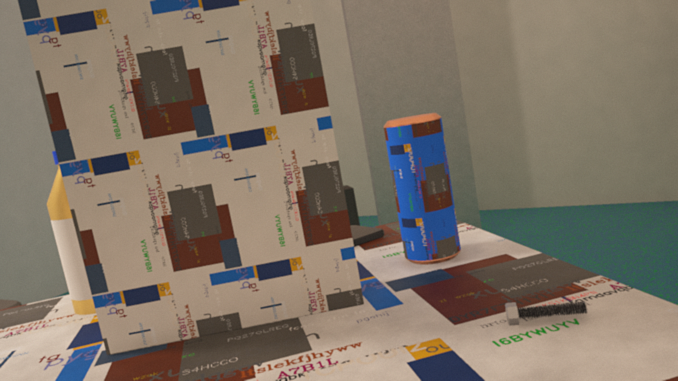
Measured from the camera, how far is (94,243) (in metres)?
0.42

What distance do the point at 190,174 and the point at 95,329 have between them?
19.0 cm

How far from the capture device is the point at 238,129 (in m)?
0.42

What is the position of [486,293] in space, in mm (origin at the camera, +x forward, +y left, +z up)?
(424, -110, -77)

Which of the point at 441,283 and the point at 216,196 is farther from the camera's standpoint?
the point at 441,283

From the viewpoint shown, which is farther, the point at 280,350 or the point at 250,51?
the point at 250,51

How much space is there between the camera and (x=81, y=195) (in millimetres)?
418

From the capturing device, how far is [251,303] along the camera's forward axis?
0.44m

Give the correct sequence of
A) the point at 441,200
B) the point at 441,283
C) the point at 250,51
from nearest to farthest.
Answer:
the point at 250,51, the point at 441,283, the point at 441,200

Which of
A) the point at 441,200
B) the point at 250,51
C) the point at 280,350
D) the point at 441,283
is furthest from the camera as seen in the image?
the point at 441,200

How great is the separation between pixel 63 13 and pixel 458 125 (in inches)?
93.66

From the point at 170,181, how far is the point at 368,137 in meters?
2.17

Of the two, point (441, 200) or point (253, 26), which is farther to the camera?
point (441, 200)

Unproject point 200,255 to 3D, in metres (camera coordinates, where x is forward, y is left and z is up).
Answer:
(0.431, 0.105, -0.050)

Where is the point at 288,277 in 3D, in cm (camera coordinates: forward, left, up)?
(43.9, 3.9, -6.8)

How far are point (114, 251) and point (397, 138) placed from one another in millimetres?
251

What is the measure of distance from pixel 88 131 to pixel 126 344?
0.16 metres

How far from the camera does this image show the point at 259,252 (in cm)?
43.5

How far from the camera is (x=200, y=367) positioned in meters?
0.38

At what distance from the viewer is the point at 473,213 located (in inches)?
106.85

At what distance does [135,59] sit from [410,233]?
27.4 cm

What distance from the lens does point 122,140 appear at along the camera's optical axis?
415 mm

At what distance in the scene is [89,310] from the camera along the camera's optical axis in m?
0.55
